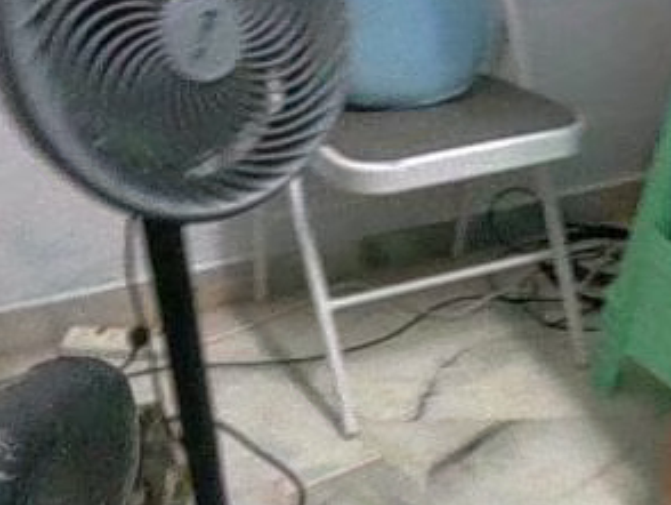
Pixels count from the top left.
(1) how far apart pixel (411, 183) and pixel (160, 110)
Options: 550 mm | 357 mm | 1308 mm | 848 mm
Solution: 550 mm
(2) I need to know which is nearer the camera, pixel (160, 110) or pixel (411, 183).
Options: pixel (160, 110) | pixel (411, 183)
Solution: pixel (160, 110)
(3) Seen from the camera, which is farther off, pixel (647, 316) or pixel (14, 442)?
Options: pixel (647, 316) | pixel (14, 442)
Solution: pixel (647, 316)
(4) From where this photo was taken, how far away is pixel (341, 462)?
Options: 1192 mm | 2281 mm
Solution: 1192 mm
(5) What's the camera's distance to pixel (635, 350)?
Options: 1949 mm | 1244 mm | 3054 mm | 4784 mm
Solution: 1244 mm
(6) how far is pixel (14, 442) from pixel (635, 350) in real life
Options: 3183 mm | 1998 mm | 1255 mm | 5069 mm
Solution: 1255 mm
